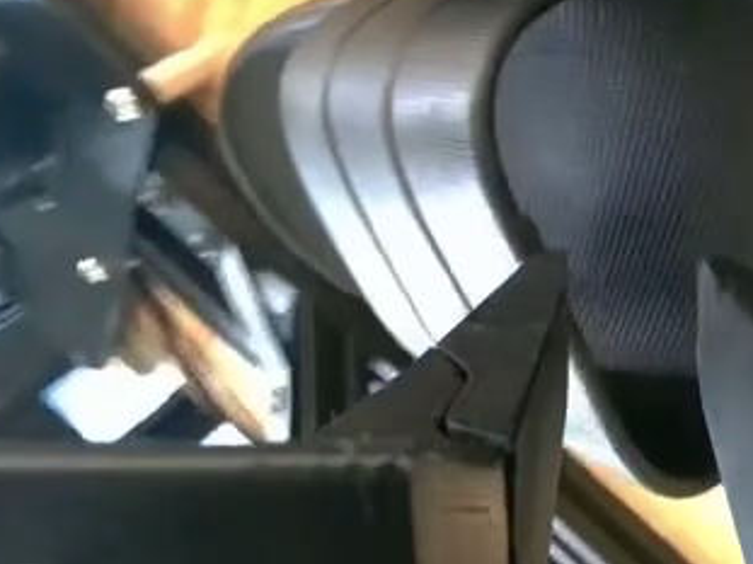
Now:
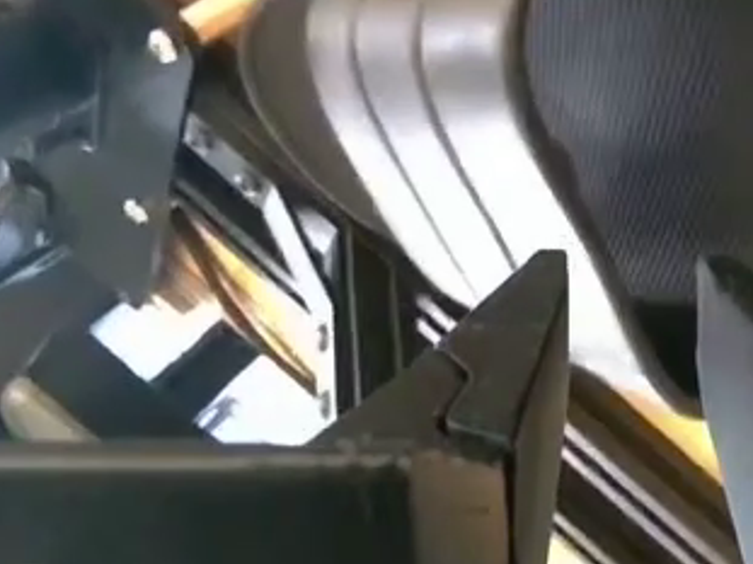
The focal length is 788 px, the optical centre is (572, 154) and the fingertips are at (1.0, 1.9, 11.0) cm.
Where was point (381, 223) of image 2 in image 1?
[348, 280]
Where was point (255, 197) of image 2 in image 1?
[212, 257]
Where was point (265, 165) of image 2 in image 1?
[223, 225]
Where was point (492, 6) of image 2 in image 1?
[466, 68]
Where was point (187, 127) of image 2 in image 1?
[145, 185]
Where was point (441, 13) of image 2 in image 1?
[415, 74]
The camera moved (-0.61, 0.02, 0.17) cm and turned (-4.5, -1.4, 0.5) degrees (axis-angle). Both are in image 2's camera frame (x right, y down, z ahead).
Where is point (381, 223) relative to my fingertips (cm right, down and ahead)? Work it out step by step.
Match in image 1: (348, 280)
Lens distortion: small
With the camera's turn undone = (348, 280) rotated by (4.5, 1.4, -0.5) degrees = (372, 218)
Disparity in x = 372 − 381 = -9 px, too small to triangulate
Estimated depth ≈ 18.9 cm
Right of the camera = (x − centre x) × depth ÷ focal length = (381 − 572) × 18.9 ÷ 788 = -4.6 cm
Down from the camera = (y − centre y) × depth ÷ focal length = (223 − 154) × 18.9 ÷ 788 = 1.7 cm
From the fingertips = (right, down, depth) − fingertips = (-4.6, 1.7, 18.9) − (1.0, 1.9, 11.0) = (-5.6, -0.2, 7.9) cm
Between the fingers? no
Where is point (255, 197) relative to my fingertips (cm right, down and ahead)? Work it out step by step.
Match in image 1: (212, 257)
Lens distortion: small
With the camera's turn undone = (212, 257) rotated by (4.5, 1.4, -0.5) degrees = (238, 197)
Disparity in x = 238 − 255 = -17 px
Pixels from centre = 238 − 572 = -334 px
Depth = (focal length × move right − pixels from centre × move ahead) ÷ disparity = (788 × (-0.61) − (-334) × 0.17) ÷ (-17) = (-480.68 − (-56.78)) ÷ (-17) = -423.9 ÷ (-17) = 24.9 cm
Right of the camera = (x − centre x) × depth ÷ focal length = (255 − 572) × 24.9 ÷ 788 = -10.0 cm
Down from the camera = (y − centre y) × depth ÷ focal length = (197 − 154) × 24.9 ÷ 788 = 1.4 cm
From the fingertips = (right, down, depth) − fingertips = (-10.0, 1.4, 24.9) − (1.0, 1.9, 11.0) = (-11.0, -0.5, 13.9) cm
Between the fingers? no
